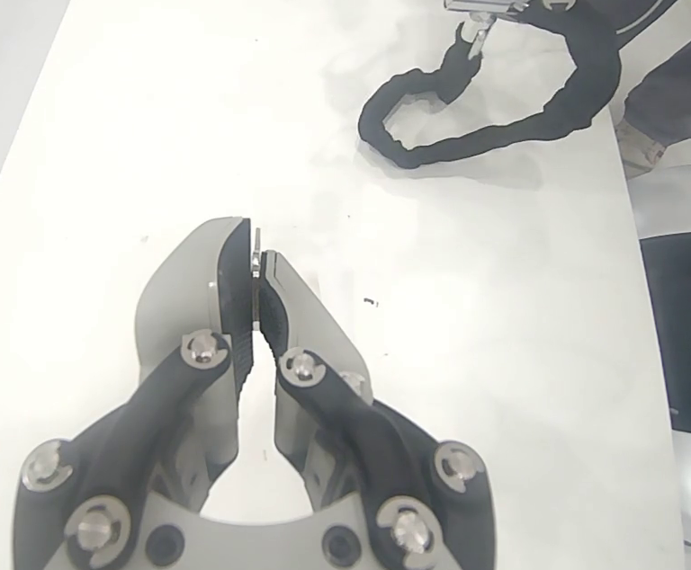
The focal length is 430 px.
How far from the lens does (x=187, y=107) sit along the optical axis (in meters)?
0.417

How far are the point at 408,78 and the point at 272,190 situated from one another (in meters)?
0.159

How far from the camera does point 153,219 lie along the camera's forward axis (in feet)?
1.233

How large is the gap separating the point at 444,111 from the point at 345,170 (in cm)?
11.4

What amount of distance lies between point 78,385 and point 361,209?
0.934 feet

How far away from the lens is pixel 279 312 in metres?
0.112

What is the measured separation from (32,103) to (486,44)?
0.494 m

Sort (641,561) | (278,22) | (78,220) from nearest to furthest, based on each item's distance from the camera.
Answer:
1. (641,561)
2. (78,220)
3. (278,22)

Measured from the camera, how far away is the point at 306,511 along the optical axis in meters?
0.293

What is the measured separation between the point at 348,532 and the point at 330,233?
0.322 meters

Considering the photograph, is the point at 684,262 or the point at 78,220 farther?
the point at 684,262

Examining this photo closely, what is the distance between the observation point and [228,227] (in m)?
0.122

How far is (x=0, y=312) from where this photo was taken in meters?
0.340

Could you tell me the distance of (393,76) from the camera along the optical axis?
1.300 ft

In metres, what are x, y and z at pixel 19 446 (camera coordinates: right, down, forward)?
(-0.261, 0.134, 0.310)

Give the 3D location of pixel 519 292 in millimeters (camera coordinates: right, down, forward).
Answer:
(135, 5, 369)

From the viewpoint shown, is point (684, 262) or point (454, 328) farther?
point (684, 262)

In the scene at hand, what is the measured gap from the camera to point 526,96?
1.404 ft

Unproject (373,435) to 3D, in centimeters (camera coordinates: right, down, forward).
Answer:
(0.5, 2.7, 8.2)

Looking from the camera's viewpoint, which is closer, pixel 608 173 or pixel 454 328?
pixel 454 328

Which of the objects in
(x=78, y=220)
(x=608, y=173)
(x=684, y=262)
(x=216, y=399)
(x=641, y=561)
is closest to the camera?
(x=216, y=399)

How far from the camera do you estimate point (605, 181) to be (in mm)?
402

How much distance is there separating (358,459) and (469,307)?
0.986 ft
